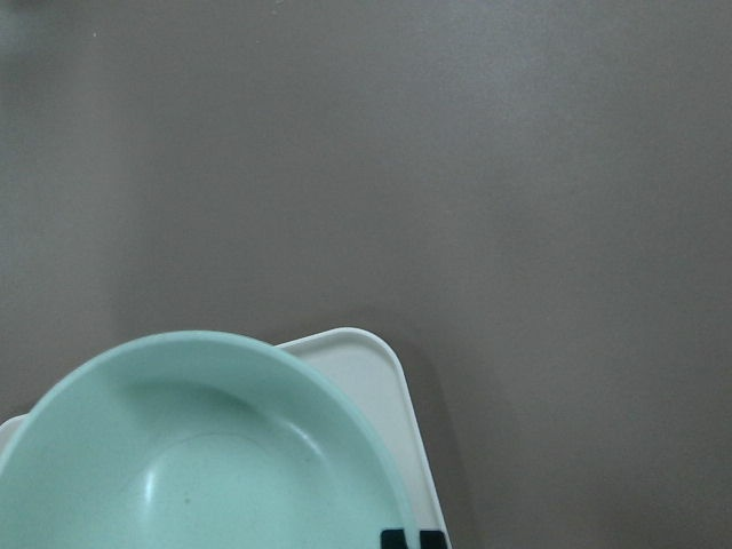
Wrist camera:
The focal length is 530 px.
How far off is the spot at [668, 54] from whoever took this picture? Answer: 30.1 cm
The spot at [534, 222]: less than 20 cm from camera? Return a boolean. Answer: false
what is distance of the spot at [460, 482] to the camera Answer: 30.8 cm
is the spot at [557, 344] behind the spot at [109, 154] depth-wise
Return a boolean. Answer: false
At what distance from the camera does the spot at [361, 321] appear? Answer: 32.9 cm
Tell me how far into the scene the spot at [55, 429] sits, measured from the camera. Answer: 19.6 cm
